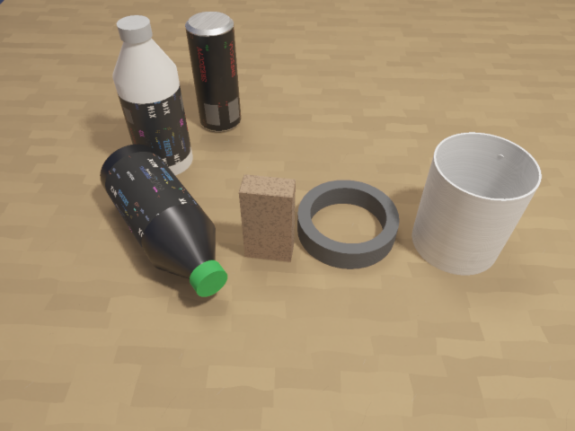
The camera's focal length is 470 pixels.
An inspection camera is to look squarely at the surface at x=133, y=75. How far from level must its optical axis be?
30 deg
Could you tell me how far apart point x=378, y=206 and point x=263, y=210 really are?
138 millimetres
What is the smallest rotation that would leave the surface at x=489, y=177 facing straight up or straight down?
89 deg
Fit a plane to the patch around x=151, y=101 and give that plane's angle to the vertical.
1 deg
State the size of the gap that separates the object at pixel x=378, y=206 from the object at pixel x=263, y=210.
7 millimetres
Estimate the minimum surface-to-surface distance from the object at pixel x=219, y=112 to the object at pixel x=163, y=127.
38 millimetres
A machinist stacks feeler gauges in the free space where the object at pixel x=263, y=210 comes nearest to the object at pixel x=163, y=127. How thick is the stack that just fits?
131 millimetres
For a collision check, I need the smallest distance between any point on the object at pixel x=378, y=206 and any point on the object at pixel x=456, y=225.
17 millimetres
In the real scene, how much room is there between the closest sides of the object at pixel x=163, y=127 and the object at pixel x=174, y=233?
7 millimetres
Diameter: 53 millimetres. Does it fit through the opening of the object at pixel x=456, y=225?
yes
